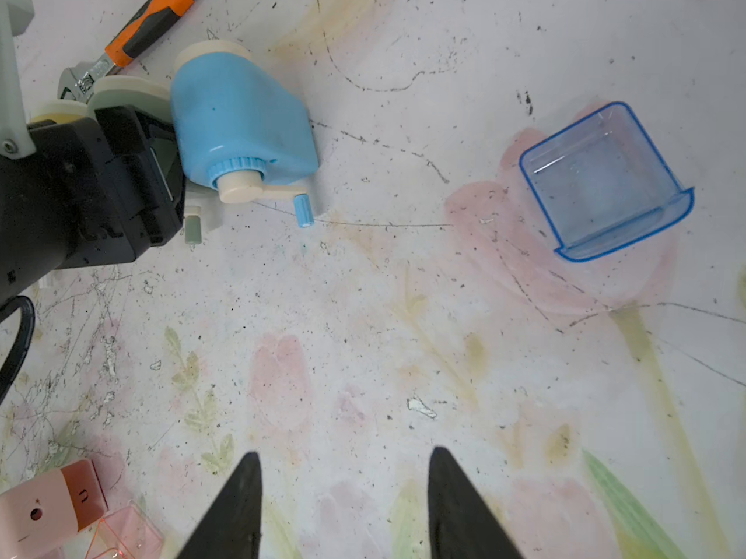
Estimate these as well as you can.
Operator: Tell me the distance between the camera and the blue pencil sharpener. (Unit: cm)
Robot: 20.9 centimetres
Operator: What is the lateral distance, with direction, from the gripper tips to the blue pencil sharpener? (Unit: cm)
Robot: 5.5 centimetres left
